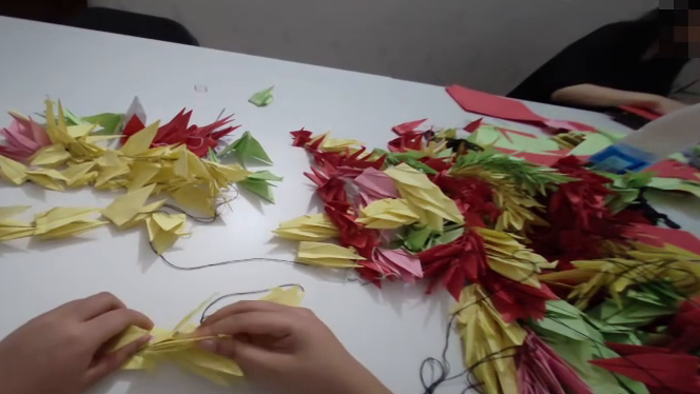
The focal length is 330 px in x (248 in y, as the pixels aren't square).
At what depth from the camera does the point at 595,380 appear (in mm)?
346

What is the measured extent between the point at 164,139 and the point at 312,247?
0.889 feet

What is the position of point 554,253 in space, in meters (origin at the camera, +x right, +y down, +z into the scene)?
(0.236, 0.102, 0.545)

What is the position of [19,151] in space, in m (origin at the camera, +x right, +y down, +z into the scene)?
(-0.362, -0.086, 0.297)

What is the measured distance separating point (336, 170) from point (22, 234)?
393 mm

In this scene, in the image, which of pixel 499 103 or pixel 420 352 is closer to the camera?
pixel 420 352

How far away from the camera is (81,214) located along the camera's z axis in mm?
264

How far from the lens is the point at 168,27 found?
993 millimetres

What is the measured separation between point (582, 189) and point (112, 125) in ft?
1.959

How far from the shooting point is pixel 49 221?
24.5 centimetres

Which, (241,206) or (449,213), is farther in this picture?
(449,213)

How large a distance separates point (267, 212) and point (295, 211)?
40 mm

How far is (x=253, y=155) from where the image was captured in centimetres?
48.6

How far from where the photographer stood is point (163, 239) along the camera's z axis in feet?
0.944

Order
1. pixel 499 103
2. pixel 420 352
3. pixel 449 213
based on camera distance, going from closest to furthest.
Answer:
pixel 420 352
pixel 449 213
pixel 499 103

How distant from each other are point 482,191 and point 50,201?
0.533 meters

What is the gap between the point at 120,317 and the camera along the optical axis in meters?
0.171

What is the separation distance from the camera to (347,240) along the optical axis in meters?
0.394

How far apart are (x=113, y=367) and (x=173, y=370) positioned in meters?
0.047

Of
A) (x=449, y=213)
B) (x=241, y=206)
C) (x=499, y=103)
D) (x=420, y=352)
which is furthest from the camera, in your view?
(x=499, y=103)

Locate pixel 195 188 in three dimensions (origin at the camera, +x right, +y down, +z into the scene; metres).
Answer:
(-0.177, -0.022, 0.387)

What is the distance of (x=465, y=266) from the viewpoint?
1.331ft

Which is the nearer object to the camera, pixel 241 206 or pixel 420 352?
pixel 420 352
